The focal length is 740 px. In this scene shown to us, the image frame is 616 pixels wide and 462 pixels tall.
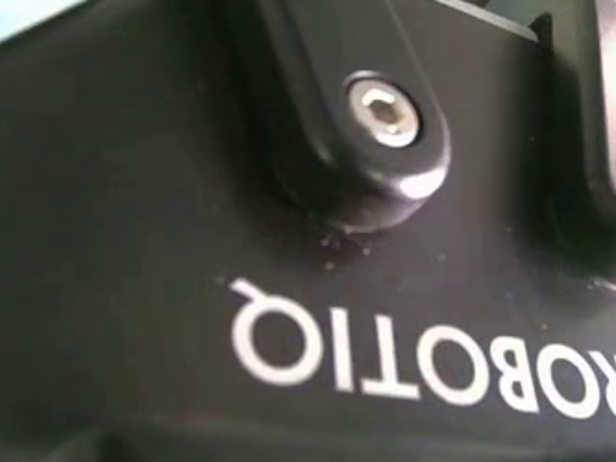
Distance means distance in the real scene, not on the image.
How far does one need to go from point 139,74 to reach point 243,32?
12 mm

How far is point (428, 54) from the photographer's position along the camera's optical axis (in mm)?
94

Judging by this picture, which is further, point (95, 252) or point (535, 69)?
point (535, 69)

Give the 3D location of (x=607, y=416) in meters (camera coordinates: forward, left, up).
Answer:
(0.076, -0.032, -0.020)

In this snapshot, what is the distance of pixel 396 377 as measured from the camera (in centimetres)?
6.8

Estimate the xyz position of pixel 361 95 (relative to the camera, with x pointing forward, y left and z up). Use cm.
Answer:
(7.4, -0.6, 1.4)

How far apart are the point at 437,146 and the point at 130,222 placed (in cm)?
3.1

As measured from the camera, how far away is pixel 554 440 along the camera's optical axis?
72 millimetres

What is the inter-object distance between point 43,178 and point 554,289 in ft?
0.179

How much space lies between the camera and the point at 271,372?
0.064 meters

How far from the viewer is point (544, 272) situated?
83 mm

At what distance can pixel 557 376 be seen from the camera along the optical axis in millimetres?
76

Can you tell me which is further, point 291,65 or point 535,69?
point 535,69

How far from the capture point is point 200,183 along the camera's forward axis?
7.1cm

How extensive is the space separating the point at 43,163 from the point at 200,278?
0.056 ft

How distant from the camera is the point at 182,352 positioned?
62 millimetres

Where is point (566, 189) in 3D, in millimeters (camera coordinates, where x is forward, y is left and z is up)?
(86, -31, 5)

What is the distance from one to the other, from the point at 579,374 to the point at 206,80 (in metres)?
0.050

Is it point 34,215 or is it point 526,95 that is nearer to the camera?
point 34,215

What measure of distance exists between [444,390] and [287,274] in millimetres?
19

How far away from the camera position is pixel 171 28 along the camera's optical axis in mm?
79
